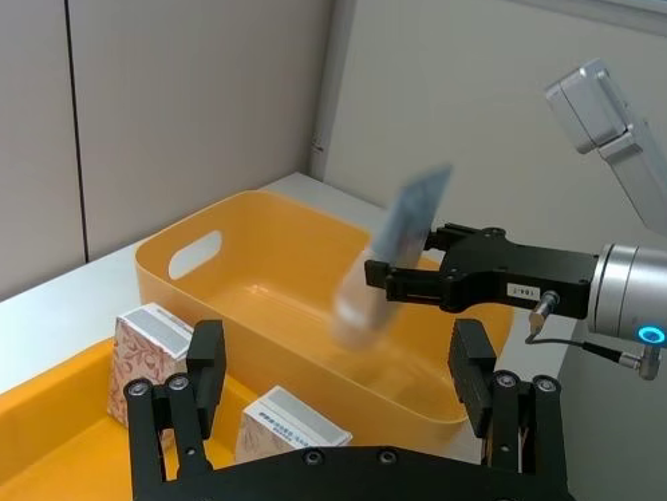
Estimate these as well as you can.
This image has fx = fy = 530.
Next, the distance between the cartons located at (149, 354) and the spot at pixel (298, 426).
It comes to 12.5cm.
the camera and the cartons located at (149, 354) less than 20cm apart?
No
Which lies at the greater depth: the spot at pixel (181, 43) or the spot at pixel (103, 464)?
My answer is the spot at pixel (181, 43).
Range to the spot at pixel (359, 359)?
Depth: 54.0cm.
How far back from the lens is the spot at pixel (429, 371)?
It's about 53.7cm away.
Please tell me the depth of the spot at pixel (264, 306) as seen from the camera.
I'd say 58.9cm.
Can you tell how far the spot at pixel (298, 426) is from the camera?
Its depth is about 32.5cm.
